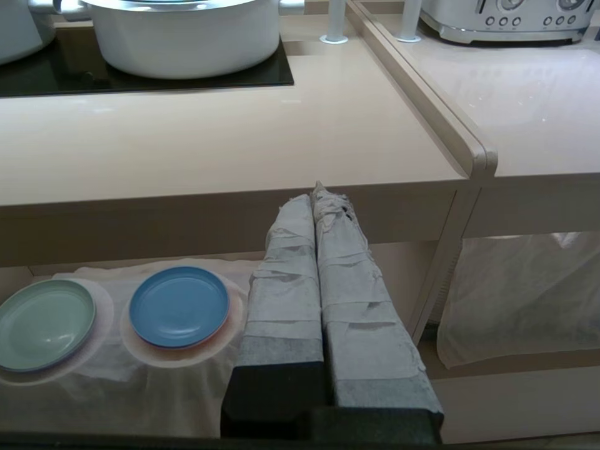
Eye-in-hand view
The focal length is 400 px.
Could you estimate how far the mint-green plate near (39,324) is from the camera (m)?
0.745 m.

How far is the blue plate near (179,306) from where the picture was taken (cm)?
79.1 cm.

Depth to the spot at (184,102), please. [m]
0.574 m.

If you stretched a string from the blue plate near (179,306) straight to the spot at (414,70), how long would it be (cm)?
60.1 cm.

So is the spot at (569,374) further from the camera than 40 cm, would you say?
Yes.

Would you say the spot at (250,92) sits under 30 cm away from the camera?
No.

